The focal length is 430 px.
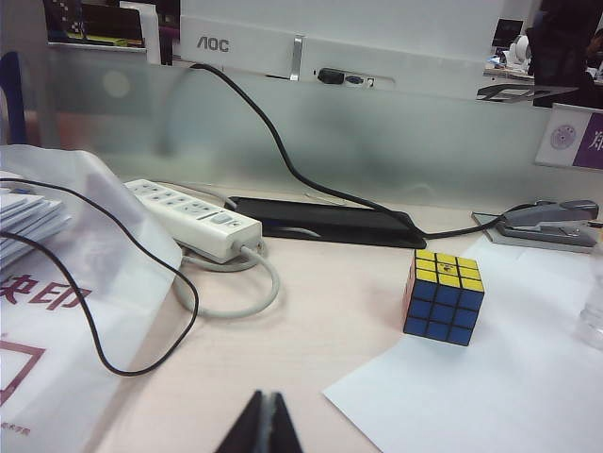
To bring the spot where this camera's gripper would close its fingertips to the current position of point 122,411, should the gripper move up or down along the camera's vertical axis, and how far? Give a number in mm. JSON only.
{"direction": "down", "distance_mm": 81}

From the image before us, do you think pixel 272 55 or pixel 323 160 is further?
pixel 272 55

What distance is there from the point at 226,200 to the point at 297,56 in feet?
1.010

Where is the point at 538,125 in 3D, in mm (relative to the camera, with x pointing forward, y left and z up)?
(615, -328, 147)

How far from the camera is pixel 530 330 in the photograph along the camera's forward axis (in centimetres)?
40.6

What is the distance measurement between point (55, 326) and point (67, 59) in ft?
1.329

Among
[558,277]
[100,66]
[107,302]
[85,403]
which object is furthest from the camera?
[100,66]

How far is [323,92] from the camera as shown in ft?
1.922

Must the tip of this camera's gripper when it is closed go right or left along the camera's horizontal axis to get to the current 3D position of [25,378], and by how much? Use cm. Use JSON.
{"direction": "left", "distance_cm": 16.4}

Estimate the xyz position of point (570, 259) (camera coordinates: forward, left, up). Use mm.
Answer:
(555, -337, -41)

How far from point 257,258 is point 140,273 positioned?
0.358 ft

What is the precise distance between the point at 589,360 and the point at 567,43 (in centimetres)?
202.3

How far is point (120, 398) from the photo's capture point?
0.286 meters

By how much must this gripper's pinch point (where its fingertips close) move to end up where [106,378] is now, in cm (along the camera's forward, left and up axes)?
(18.3, 12.2, -6.0)

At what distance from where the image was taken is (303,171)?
0.640m

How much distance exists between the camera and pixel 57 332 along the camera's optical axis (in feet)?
0.968

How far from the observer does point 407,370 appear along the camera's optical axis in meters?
0.340

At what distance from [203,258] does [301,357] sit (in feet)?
0.553

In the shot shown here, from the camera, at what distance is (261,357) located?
336 millimetres

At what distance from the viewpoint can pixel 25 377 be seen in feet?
0.860

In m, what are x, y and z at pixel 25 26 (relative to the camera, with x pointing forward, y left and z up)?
(0.498, 0.332, 0.234)

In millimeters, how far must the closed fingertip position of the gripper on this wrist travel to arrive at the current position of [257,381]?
232

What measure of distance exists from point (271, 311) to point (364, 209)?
0.275 meters

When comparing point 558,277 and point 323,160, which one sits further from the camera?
point 323,160

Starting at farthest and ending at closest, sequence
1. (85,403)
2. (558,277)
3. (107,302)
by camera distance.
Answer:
(558,277) → (107,302) → (85,403)

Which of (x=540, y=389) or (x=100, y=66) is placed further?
(x=100, y=66)

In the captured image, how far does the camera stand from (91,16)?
742 millimetres
